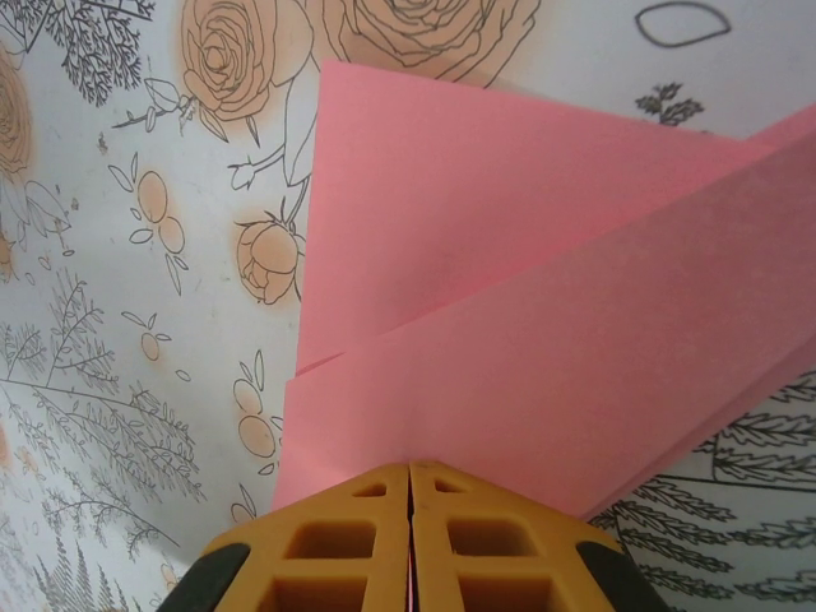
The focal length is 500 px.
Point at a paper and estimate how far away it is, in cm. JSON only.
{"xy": [565, 381], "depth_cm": 7.1}
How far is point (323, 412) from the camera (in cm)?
10.0
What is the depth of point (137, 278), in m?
0.130
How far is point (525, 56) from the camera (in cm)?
6.4
